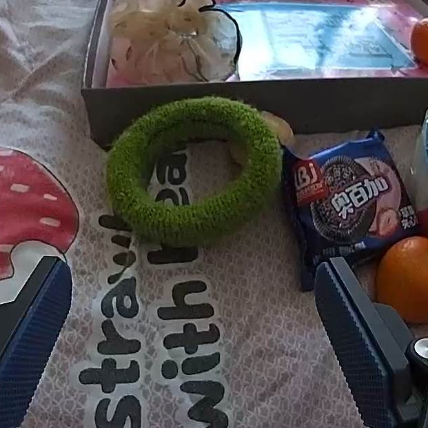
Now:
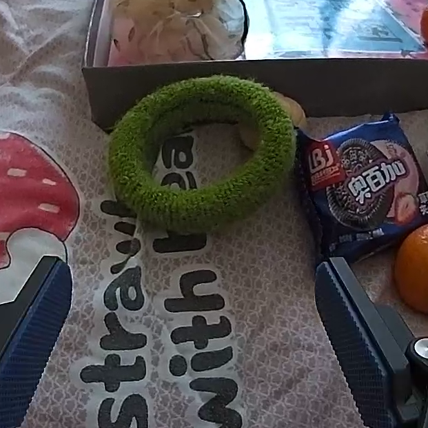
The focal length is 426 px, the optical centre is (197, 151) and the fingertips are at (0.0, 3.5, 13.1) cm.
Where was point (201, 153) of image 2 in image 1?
[194, 170]
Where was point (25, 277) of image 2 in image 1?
[25, 279]
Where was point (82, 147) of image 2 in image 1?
[81, 163]
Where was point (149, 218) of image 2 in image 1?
[144, 232]
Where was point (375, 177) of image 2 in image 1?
[358, 193]
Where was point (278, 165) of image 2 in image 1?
[264, 182]
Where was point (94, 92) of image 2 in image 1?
[92, 112]
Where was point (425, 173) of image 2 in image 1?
[407, 188]
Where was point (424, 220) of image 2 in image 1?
[405, 233]
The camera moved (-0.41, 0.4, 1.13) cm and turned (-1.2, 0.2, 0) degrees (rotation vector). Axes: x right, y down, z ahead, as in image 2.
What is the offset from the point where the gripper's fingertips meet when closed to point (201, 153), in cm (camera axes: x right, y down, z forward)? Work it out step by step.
Match in image 1: (194, 170)
Lens distortion: small
With the camera's turn undone = (194, 170) rotated by (1.2, -0.2, 0) degrees = (193, 161)
Disparity in x = 193 - 201 = -8 px, too small to triangulate
Depth by eye ≈ 20.4 cm
Right of the camera = (x - centre x) × depth / focal length = (201 - 197) × 20.4 / 426 = 0.2 cm
Down from the camera = (y - centre y) × depth / focal length = (153 - 151) × 20.4 / 426 = 0.1 cm
From the fingertips = (right, down, depth) - fingertips = (0.2, 0.1, 20.4) - (0.0, 3.5, 13.1) = (0.2, -3.4, 7.3) cm
Between the fingers? no
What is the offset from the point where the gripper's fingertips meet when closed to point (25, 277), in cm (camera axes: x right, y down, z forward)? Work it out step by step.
Match in image 1: (25, 279)
Lens distortion: too large to triangulate
Depth by eye ≈ 15.2 cm
Right of the camera ≈ -6.7 cm
Down from the camera ≈ 4.9 cm
From the fingertips = (right, down, depth) - fingertips = (-6.7, 4.9, 15.2) - (0.0, 3.5, 13.1) = (-6.7, 1.4, 2.1) cm
Between the fingers? no
